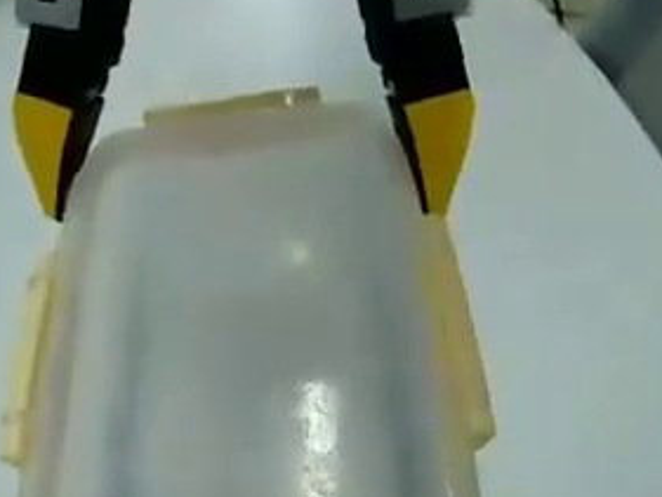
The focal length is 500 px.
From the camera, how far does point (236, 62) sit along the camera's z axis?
1.016 feet

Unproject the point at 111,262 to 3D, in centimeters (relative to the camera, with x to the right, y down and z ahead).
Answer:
(-7.4, 0.4, 16.0)

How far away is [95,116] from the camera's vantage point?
0.145 meters

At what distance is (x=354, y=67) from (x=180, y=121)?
0.151m

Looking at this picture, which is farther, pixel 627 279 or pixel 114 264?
pixel 627 279

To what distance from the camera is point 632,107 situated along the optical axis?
0.323 metres

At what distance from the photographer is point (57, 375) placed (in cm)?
13.2

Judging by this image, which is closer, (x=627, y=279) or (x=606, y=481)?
(x=606, y=481)

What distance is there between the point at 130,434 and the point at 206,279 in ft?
0.185

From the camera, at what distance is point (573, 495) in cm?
15.7

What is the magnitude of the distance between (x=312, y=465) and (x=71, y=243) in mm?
112

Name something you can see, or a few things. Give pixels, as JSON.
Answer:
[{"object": "clear plastic food container", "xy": [246, 394]}]

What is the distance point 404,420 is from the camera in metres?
0.137

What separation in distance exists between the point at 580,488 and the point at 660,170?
20.6 centimetres

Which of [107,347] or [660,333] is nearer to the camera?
[107,347]

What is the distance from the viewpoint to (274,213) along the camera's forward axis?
0.176 m

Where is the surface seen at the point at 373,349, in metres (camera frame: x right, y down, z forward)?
(0.013, 0.030, 0.150)

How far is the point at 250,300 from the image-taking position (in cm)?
15.7
